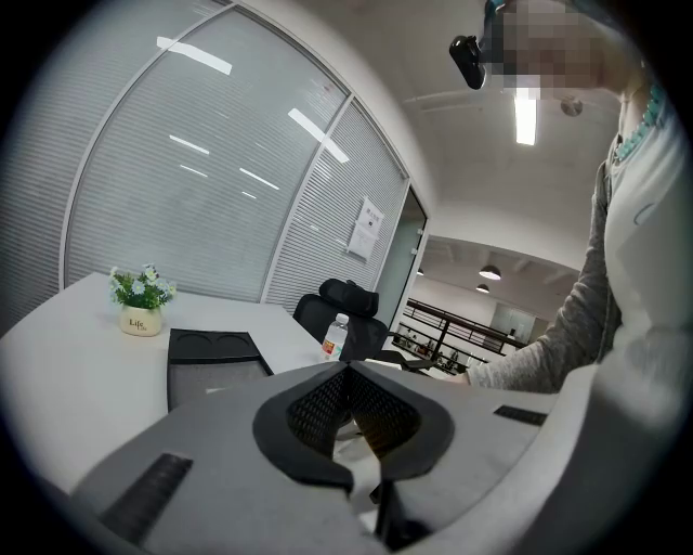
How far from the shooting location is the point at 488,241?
193.4cm

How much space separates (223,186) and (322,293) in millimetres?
772

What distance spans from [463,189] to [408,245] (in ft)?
4.78

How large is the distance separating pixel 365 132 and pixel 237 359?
1.67 metres

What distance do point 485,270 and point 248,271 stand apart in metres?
4.32

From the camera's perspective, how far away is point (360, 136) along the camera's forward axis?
42.20 inches

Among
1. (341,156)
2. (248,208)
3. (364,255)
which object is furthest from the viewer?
(364,255)

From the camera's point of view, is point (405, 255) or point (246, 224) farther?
point (405, 255)

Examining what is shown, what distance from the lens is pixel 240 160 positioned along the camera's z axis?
0.62m

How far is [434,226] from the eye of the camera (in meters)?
2.43

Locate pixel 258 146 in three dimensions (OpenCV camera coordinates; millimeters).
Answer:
(-470, -696, 653)

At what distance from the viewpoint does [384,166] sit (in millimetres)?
1377

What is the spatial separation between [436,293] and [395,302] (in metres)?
3.58

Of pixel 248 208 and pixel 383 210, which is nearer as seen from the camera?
pixel 248 208

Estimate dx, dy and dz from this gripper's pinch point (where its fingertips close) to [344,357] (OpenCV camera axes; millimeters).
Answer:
(-22, 330, 647)

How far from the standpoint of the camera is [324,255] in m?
1.17

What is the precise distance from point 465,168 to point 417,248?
1.86 m

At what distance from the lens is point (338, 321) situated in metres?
0.54

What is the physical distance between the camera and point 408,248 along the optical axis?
246.9 cm

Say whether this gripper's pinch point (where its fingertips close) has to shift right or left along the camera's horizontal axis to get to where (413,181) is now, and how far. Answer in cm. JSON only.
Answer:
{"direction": "right", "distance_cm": 78.4}

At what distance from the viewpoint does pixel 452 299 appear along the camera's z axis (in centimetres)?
504.2

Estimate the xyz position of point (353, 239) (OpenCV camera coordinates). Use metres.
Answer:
(0.047, -0.333, 1.320)

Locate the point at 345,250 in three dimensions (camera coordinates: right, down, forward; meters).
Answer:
(-0.015, -0.231, 1.310)

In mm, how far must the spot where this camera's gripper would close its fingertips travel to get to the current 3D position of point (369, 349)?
719

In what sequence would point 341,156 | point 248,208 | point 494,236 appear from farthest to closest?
point 494,236, point 341,156, point 248,208

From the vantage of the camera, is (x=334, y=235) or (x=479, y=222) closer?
(x=334, y=235)

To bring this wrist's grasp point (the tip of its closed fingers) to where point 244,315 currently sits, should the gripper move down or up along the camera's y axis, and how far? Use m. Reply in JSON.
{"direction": "down", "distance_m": 0.111}
